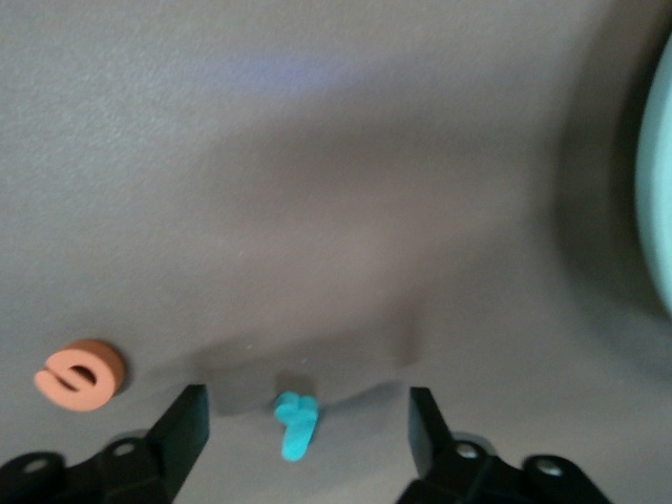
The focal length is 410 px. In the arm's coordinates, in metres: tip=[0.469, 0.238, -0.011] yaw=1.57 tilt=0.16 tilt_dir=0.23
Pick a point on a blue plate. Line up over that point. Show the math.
Blue plate: pixel (654, 152)
Spot straight below the gripper: (311, 401)
Offset right in the image ~ 0.097 m
Offset up in the image ~ 0.097 m
Image right, in the arm's axes = (cos(yaw), sin(yaw)) = (cos(1.57), sin(1.57)) = (0.001, 1.000)
Image up, in the arm's axes = (-sin(yaw), cos(yaw)) = (-1.000, 0.001)
Move = offset right * image right + offset up * image up = 0.097 * (0.001, 1.000) + 0.097 * (-1.000, 0.001) = (-0.097, 0.097) m
New position = tip + move = (0.469, 0.238) + (-0.097, 0.097) = (0.372, 0.335) m
Length of the move = sqrt((-0.097)**2 + 0.097**2) = 0.137 m
Lined up already (within 0.02 m)? 0.137 >= 0.02, so no
